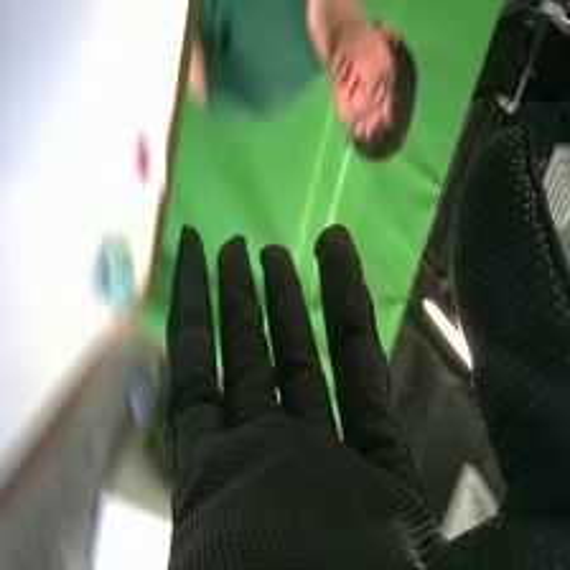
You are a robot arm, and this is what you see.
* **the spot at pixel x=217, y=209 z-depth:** 1.4 m
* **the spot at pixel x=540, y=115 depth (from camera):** 2.3 m
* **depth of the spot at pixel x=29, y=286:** 0.2 m
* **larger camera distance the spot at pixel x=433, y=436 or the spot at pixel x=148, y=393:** the spot at pixel x=148, y=393
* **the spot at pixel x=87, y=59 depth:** 0.2 m
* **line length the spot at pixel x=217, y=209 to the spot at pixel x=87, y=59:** 1.2 m
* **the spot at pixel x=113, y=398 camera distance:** 2.3 m
